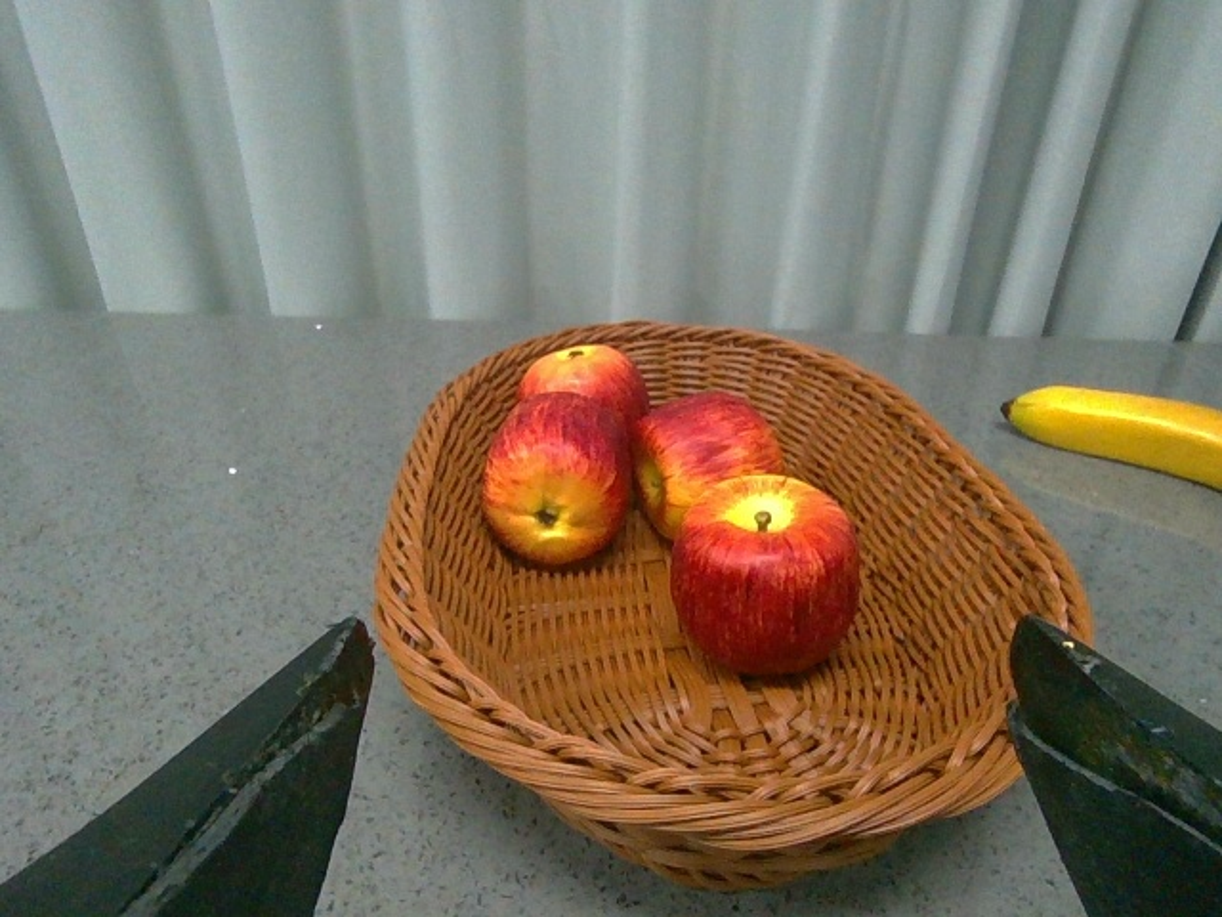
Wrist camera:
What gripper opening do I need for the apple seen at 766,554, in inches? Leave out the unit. 2.5
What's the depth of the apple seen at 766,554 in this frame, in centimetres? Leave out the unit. 24.7
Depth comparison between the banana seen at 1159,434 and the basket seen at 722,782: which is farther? banana
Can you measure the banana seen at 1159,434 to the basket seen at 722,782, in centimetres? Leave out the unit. 40.6
